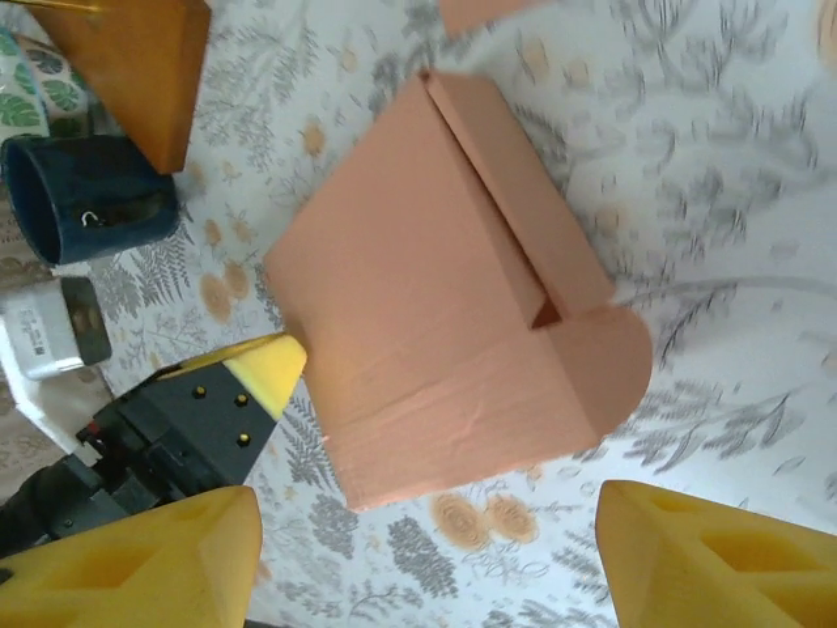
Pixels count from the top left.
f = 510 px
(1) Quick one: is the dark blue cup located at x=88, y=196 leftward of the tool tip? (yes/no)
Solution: yes
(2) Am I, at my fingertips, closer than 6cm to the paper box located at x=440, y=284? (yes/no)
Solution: no
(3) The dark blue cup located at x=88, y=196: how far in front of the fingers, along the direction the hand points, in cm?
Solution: Still 26.7cm.
